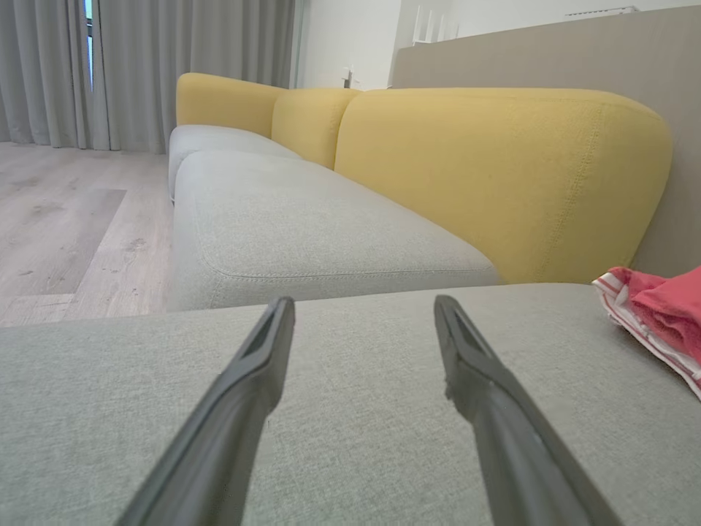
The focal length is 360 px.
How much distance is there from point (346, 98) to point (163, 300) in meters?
1.092

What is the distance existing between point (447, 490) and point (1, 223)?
1769mm

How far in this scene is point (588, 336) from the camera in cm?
34.6

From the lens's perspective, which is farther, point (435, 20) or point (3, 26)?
point (3, 26)

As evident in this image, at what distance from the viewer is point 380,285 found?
0.545 m

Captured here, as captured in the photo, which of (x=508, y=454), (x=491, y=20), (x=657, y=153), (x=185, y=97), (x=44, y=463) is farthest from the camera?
(x=185, y=97)

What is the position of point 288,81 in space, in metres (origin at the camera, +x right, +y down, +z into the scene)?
(-0.562, -1.658, 3.329)

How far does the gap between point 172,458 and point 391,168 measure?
1.137 meters

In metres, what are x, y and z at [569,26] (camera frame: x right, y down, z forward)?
(0.580, -0.629, 0.929)

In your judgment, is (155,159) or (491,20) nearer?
(491,20)

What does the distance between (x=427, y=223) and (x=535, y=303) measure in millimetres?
423

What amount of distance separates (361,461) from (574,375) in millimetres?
197

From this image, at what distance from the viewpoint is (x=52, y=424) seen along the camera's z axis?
0.565 feet

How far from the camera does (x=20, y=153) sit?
2438mm

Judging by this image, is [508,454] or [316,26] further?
[316,26]

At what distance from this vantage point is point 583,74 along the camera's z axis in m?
0.898

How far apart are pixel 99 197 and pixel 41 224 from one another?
451 mm

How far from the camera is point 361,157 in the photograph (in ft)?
4.383

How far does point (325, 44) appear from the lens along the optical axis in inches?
98.30

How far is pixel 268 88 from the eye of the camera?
250.5 centimetres

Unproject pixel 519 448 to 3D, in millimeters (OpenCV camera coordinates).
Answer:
(29, 32, 59)

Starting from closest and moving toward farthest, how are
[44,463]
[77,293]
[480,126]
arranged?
[44,463] < [480,126] < [77,293]

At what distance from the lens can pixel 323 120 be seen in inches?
64.58
